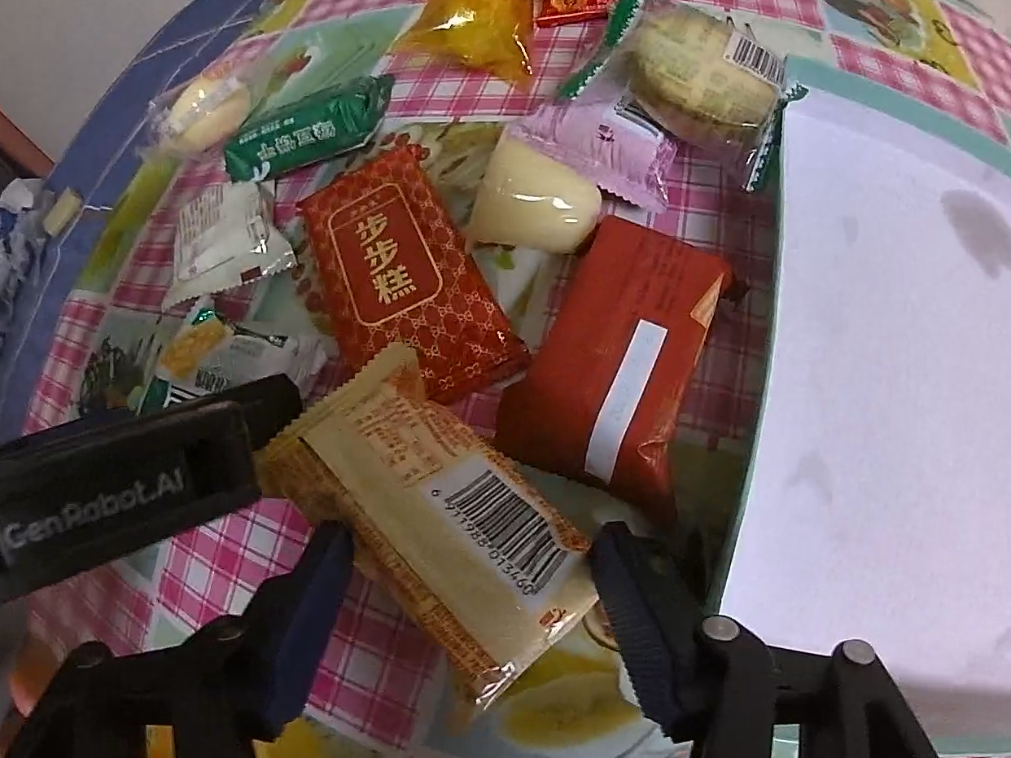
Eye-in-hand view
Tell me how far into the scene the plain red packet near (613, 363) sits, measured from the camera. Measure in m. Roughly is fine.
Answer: It's roughly 0.13m from the lens.
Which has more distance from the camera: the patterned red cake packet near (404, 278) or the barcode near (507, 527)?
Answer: The patterned red cake packet.
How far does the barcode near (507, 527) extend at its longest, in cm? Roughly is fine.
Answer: It's about 3cm long.
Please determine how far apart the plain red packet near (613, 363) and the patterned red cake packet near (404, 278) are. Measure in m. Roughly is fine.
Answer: The distance is about 0.08m.
